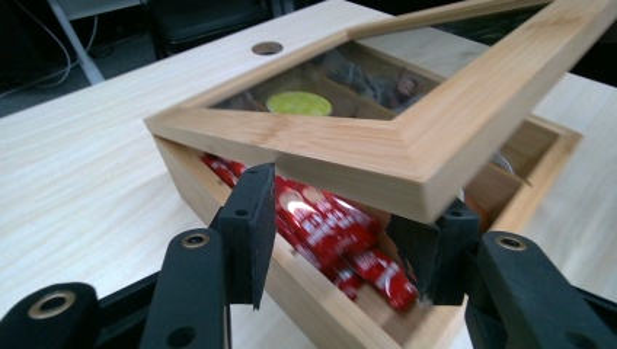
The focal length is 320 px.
Operator: How far away does the surface at (584, 243) sit from the point where this was shot?
Robot: 25.2 centimeters
Operator: Now find how far the surface at (147, 246) is from the surface at (288, 141).
Robot: 19.4 centimeters
Operator: Judging from the image, how far is the surface at (95, 226) from the surface at (441, 194)?
Robot: 29.2 centimeters
Operator: please estimate depth for the surface at (371, 311)
Robot: 20.7 centimeters
Operator: Estimate the distance between the camera and the surface at (122, 34).
Robot: 203.4 centimeters
Operator: The surface at (584, 243) is how far from the surface at (122, 34)?
Robot: 247.9 centimeters
Operator: depth from camera for the surface at (441, 194)
Robot: 7.9 centimeters
